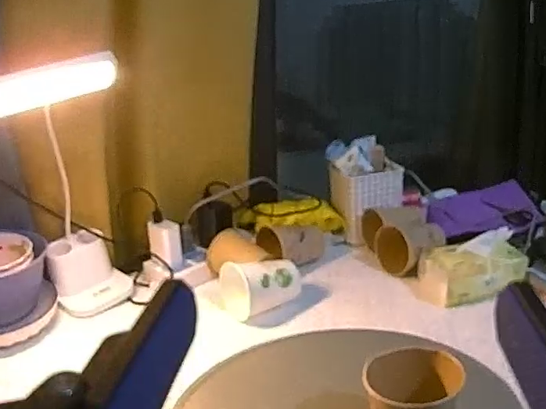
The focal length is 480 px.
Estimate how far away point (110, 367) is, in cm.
8.1
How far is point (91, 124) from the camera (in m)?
0.551
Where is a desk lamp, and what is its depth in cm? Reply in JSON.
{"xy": [91, 285], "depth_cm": 56.3}
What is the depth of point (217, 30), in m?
0.637
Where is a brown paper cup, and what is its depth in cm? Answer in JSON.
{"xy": [399, 243], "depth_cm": 67.8}
